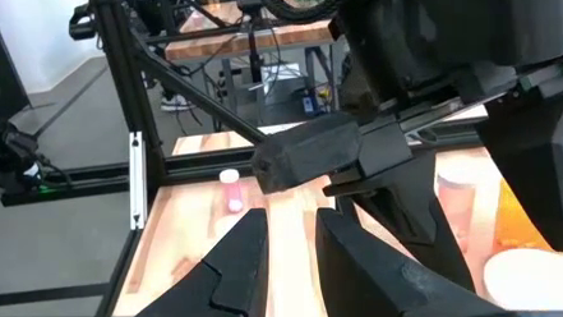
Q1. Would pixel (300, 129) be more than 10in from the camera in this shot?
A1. No

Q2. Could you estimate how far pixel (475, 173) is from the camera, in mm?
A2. 630mm

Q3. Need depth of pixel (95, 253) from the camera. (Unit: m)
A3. 1.932m

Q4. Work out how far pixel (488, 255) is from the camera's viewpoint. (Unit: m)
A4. 0.288m

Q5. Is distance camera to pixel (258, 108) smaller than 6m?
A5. Yes

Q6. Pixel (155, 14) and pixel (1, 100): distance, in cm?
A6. 242.3cm

